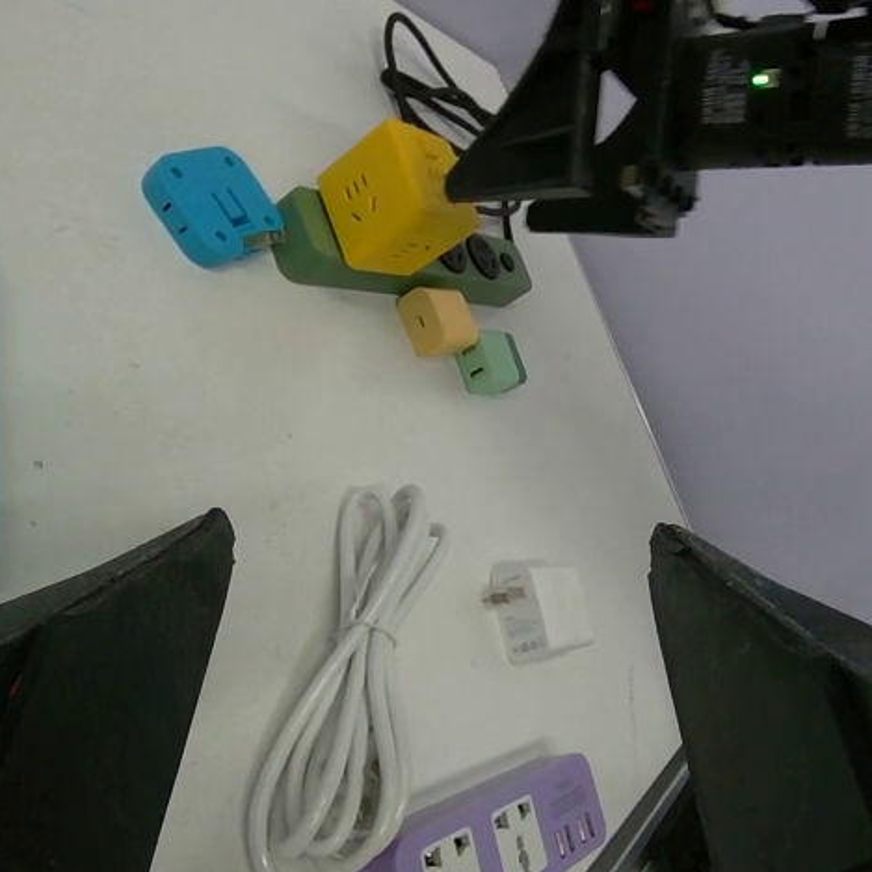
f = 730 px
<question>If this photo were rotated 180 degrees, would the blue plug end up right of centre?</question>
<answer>yes</answer>
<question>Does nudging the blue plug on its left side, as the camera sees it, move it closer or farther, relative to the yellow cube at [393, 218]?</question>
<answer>closer</answer>
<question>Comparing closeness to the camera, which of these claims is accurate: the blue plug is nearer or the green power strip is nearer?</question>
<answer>the blue plug is nearer</answer>
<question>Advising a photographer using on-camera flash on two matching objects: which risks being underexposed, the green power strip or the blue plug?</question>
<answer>the green power strip</answer>
